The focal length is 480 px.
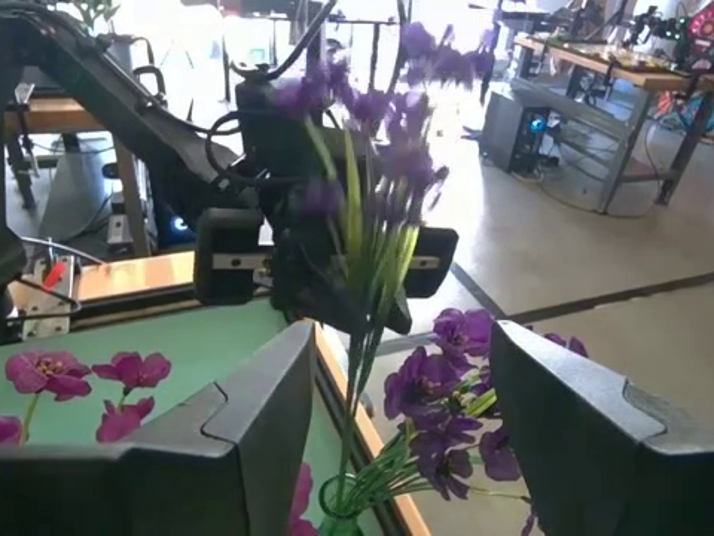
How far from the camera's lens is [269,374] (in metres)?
0.078

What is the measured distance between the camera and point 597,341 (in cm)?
202.2

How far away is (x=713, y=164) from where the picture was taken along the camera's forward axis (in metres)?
3.908

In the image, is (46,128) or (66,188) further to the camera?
(66,188)

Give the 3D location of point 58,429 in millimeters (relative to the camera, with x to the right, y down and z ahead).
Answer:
(-329, 178, 539)

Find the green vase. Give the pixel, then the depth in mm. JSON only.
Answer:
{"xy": [339, 512], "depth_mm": 358}

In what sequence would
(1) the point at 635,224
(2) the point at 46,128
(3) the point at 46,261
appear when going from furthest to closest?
1. (1) the point at 635,224
2. (2) the point at 46,128
3. (3) the point at 46,261

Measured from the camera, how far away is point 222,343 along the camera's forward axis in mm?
661

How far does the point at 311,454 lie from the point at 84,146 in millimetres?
2749

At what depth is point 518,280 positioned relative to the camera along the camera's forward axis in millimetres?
2343

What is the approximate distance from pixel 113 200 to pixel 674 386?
2483 mm

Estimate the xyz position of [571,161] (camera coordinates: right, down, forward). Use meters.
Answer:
(1.542, -0.762, 3.404)

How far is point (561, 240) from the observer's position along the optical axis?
270.7 cm

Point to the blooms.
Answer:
(372,103)

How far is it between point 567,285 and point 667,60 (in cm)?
169.9

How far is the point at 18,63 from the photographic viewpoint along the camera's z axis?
41.8 centimetres

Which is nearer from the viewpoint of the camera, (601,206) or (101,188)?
(101,188)

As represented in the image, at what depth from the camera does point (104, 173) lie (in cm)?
243.2

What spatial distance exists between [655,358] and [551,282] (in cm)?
57.0
